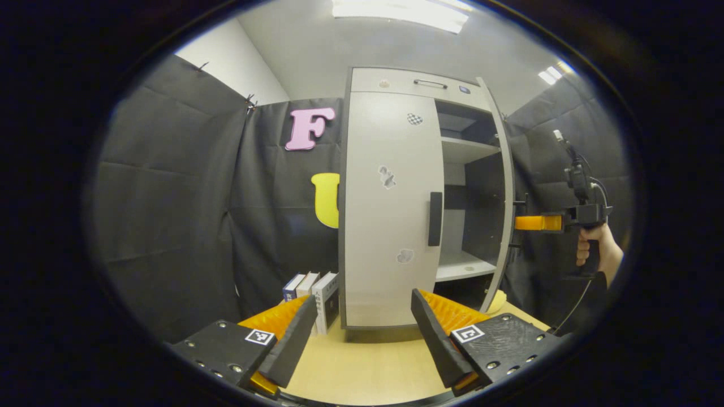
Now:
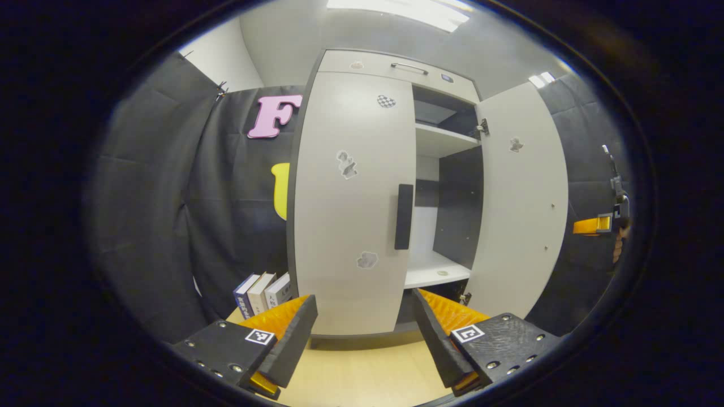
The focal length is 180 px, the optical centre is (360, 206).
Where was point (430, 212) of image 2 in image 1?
[459, 214]
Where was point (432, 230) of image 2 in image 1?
[461, 230]
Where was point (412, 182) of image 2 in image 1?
[441, 189]
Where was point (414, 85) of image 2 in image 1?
[436, 100]
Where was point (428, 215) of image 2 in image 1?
[457, 217]
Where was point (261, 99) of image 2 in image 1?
[293, 113]
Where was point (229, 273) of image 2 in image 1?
[271, 274]
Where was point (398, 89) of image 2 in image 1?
[423, 105]
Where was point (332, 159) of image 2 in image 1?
[375, 172]
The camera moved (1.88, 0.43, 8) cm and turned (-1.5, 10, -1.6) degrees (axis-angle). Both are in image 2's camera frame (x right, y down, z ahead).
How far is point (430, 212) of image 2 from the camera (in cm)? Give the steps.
Same point in image 1: (459, 214)
Lens distortion: too large to triangulate
Estimated depth ≈ 71.3 cm
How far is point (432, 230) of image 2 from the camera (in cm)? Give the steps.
Same point in image 1: (461, 230)
Lens distortion: too large to triangulate
Estimated depth ≈ 72.5 cm
